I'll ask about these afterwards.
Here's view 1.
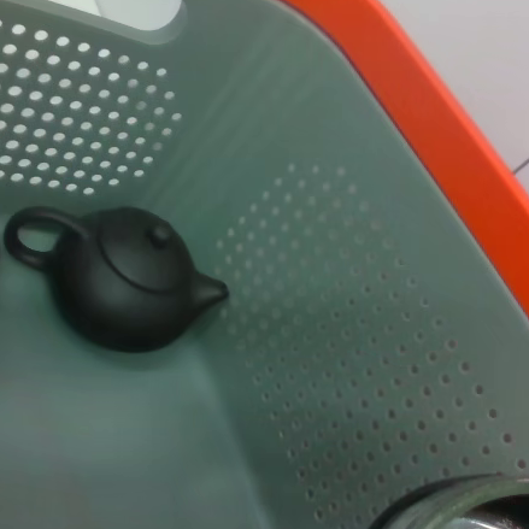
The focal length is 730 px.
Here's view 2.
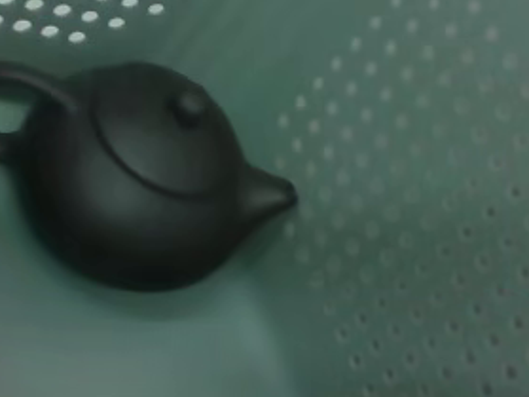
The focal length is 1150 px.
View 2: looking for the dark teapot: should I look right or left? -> Left.
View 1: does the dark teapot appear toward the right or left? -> Left.
